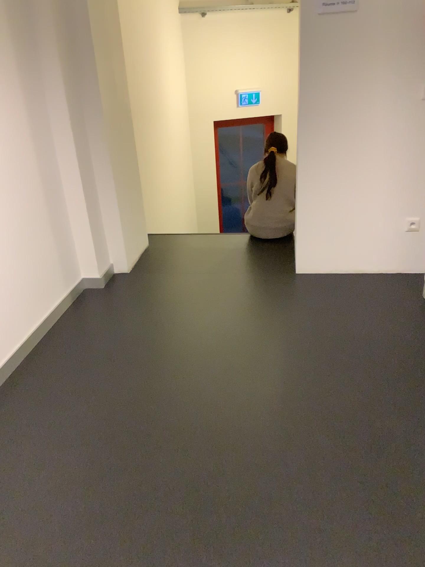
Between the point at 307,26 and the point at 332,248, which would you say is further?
the point at 332,248

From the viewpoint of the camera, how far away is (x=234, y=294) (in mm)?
3051

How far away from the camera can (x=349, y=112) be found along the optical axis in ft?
9.24

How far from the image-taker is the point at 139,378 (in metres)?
2.30

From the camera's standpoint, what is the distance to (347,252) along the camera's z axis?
319 centimetres

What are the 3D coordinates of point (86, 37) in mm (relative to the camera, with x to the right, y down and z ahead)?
(-772, -1477, 2904)

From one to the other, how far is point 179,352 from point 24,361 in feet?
2.66

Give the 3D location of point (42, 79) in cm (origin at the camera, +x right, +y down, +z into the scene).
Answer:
(-97, -113, 269)

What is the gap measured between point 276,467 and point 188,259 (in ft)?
7.00

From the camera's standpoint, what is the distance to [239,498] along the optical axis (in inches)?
64.3

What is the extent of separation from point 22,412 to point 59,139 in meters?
1.62

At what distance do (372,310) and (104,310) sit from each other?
1627 mm

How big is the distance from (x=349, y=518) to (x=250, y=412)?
0.60m

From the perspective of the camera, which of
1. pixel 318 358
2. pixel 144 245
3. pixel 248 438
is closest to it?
pixel 248 438

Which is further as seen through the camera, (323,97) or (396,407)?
(323,97)

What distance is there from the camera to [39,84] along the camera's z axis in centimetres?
268

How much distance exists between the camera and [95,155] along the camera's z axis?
3119 mm

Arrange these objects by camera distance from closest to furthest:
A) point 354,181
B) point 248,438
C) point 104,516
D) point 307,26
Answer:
point 104,516 → point 248,438 → point 307,26 → point 354,181

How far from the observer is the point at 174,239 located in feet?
13.5

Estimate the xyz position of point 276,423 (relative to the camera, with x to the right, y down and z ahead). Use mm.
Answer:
(271, 606, 1959)

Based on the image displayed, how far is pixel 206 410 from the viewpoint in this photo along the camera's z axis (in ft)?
6.75

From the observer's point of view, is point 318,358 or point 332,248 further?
point 332,248

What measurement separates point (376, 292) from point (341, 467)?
4.89 feet
